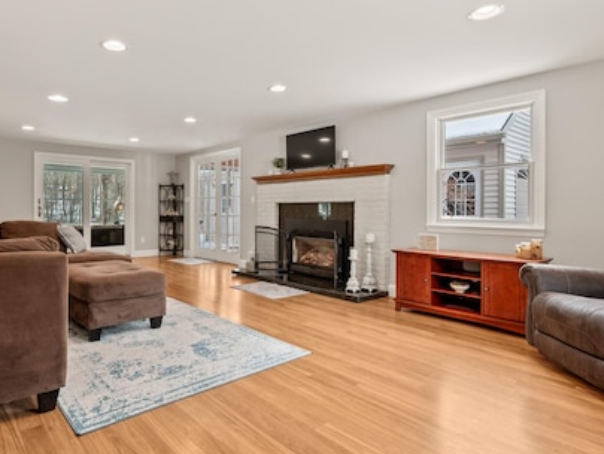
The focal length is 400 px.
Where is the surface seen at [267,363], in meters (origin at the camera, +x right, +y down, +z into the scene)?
(-0.25, 0.89, 2.63)

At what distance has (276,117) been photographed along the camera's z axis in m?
5.14

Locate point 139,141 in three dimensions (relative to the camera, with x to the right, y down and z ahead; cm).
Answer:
(-283, -148, 651)

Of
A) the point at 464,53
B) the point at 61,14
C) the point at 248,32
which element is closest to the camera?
the point at 61,14

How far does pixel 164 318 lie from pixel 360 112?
328 centimetres

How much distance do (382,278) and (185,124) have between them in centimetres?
327

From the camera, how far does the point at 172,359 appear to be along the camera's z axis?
2590 mm

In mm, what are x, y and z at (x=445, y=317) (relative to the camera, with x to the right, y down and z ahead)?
(1305, 849, 4066)

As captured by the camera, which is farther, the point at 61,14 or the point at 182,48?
the point at 182,48

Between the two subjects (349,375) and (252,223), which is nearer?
(349,375)

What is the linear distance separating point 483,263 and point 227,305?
241 centimetres

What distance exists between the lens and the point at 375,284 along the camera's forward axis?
487cm

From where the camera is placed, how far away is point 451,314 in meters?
3.94

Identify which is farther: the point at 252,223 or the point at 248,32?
the point at 252,223

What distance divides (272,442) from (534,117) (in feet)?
11.7

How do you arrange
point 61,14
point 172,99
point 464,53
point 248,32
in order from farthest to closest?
point 172,99
point 464,53
point 248,32
point 61,14

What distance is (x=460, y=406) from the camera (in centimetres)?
224

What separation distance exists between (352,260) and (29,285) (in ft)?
11.8

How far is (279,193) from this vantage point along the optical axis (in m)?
5.81

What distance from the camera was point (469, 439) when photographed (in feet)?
6.33

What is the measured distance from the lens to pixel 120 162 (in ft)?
24.3

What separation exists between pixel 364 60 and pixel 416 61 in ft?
1.37

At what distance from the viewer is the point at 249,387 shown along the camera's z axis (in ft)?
7.49
